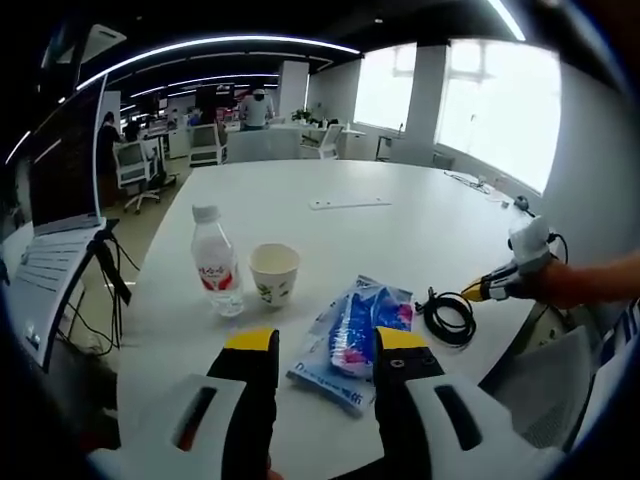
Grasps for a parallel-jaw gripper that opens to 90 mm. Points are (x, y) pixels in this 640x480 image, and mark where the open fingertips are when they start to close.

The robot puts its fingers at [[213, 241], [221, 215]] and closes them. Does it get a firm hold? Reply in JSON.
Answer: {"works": true}

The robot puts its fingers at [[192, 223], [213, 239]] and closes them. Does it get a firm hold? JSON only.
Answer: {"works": true}

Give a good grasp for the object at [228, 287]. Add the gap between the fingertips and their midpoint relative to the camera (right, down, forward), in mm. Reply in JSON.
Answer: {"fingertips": [[181, 231], [235, 231]], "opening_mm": 69, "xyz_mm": [-132, -8, 206]}

